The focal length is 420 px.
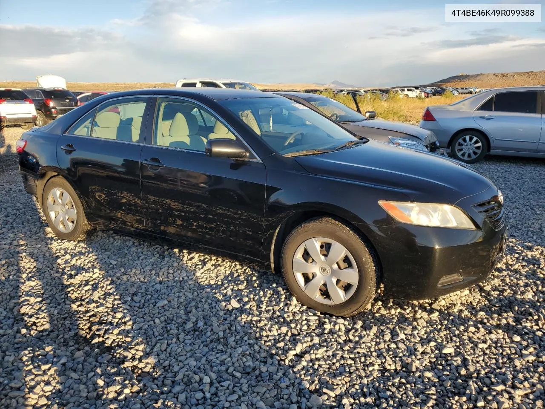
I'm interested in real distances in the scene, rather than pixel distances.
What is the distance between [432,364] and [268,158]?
74.2 inches

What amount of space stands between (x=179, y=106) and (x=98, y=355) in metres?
2.27

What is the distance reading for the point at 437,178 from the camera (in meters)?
3.20

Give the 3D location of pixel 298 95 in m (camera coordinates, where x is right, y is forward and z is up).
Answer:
(0.54, 8.86, 2.28)

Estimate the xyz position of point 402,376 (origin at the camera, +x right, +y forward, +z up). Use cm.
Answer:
(81, 262, -106)

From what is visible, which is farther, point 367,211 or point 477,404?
point 367,211

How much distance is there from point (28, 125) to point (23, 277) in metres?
15.9

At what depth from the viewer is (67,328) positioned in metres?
3.17

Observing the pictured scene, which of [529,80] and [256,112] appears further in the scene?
[529,80]

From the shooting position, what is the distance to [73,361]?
9.07ft

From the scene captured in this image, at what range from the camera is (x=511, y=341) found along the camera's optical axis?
2.94 metres

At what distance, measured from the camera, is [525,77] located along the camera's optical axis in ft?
258

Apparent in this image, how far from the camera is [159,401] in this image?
2410mm

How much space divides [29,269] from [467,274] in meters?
3.88

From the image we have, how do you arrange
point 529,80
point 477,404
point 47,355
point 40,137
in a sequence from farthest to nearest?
point 529,80, point 40,137, point 47,355, point 477,404

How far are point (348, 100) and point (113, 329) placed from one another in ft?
60.4

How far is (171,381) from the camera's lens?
2.59 metres

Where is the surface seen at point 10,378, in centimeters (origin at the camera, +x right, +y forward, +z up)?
(-161, 260, -106)

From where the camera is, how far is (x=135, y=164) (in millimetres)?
4012

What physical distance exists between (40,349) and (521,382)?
3109mm

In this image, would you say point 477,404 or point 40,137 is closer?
point 477,404

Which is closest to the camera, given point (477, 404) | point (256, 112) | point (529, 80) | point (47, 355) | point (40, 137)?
point (477, 404)

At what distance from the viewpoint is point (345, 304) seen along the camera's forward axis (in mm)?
3184
